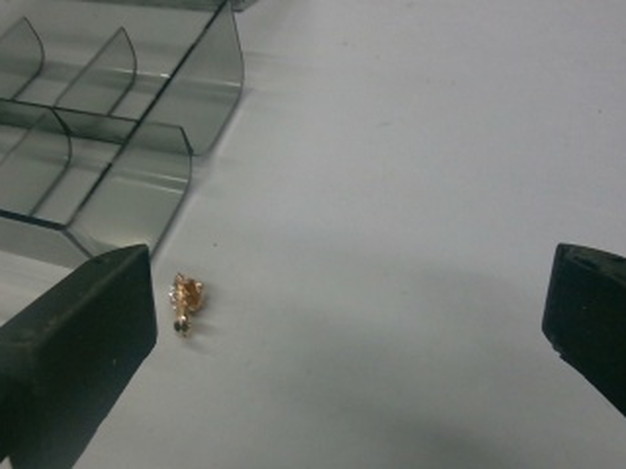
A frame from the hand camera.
Is the distance from the camera to the spot at pixel (278, 360) greater than the distance to the spot at pixel (229, 73)? Answer: no
Please report the distance between the lens and the spot at pixel (478, 403). Measure in cm. Answer: 12.8 centimeters
What's the range from the camera to the spot at pixel (345, 83)? Measure in cm. Answer: 21.1 centimeters
At what distance from the camera does the spot at pixel (597, 428) appear? Measure in cm. Answer: 12.3 centimeters
What is the depth value of the spot at pixel (194, 327)? Measure in cm. Answer: 14.6 centimeters
How far is the spot at pixel (278, 360) from the spot at pixel (345, 83)? Measure in cm. Answer: 14.0 centimeters
For this image, determine the depth of the spot at pixel (501, 28). Measure in cm. Answer: 22.8 centimeters
